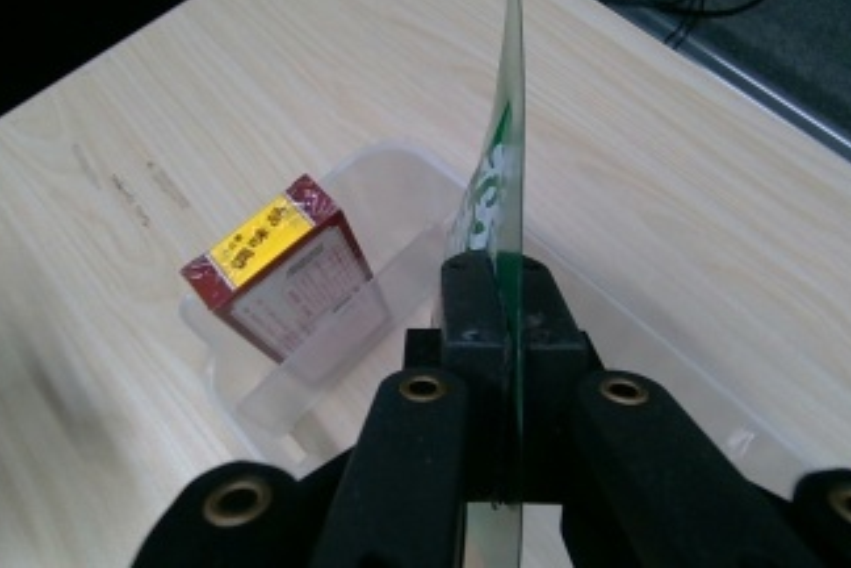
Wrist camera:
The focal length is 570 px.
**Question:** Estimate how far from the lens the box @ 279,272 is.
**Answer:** 211mm, roughly.

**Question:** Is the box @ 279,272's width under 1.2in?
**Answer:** No

